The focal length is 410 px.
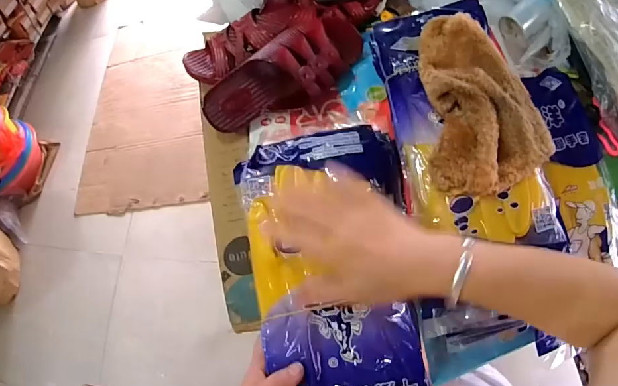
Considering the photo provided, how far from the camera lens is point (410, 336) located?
14.11 inches

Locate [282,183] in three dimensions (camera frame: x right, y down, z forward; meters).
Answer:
(-0.026, -0.009, 0.404)

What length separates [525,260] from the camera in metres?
0.283

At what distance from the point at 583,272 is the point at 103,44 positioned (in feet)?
7.106

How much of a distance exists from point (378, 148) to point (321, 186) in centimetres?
9.7

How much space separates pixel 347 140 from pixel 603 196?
0.326 m

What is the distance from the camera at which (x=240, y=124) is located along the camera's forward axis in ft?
1.688

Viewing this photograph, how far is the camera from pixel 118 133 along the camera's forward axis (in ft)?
4.916

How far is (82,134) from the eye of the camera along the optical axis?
5.118 ft

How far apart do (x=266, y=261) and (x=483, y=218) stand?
0.705 feet

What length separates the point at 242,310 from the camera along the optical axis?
439 mm

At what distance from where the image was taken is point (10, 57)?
5.139 ft

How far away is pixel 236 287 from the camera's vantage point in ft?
1.465

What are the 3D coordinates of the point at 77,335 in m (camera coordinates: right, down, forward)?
(-0.741, 0.493, 1.129)

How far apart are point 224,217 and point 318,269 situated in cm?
16.7

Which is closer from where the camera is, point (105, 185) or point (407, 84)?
point (407, 84)

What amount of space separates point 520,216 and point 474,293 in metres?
0.116

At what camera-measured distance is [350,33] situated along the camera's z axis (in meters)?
0.507

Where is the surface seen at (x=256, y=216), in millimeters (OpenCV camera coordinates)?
(-52, 24, 403)
